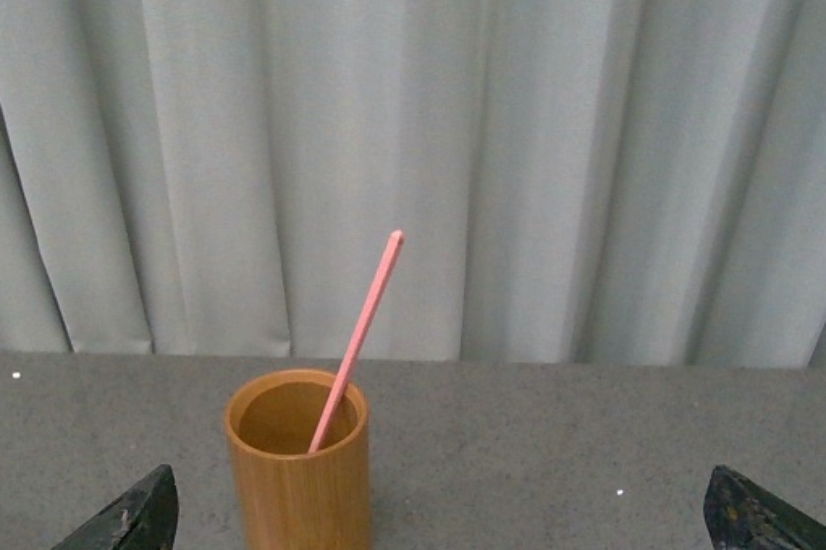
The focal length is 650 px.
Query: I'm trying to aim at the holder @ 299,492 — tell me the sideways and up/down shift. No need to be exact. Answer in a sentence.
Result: Correction is 5cm to the left and 17cm down.
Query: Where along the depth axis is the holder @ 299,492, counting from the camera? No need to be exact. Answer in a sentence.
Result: The depth is 34cm.
